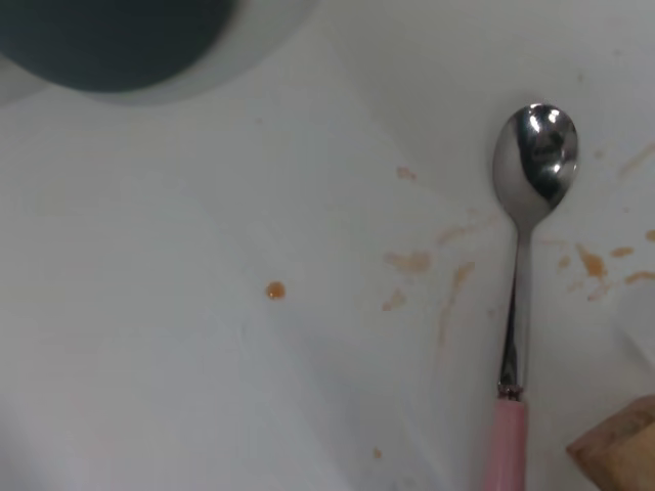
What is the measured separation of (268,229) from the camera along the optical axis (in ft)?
0.69

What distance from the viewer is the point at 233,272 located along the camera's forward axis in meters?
0.21

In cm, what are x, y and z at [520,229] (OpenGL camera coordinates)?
(6.0, 0.6, -20.2)

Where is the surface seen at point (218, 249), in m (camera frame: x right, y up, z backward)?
(-0.039, -0.001, -0.209)

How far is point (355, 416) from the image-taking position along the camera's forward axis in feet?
0.64

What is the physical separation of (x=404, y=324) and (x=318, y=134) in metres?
0.07

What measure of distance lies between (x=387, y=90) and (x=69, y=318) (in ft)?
0.44

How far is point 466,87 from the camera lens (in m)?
0.21

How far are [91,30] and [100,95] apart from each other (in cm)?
4.7

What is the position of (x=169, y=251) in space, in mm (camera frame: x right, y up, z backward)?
(-56, -1, -211)

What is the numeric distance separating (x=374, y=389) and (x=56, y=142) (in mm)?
140

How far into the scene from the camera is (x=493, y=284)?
200 mm

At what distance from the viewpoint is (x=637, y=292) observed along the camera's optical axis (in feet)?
0.64

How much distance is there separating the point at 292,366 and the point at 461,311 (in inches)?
2.25

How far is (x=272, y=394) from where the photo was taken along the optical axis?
198mm

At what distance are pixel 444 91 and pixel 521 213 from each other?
1.98 inches

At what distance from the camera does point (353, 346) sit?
19.9 cm

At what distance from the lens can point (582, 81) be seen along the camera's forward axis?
0.21 metres
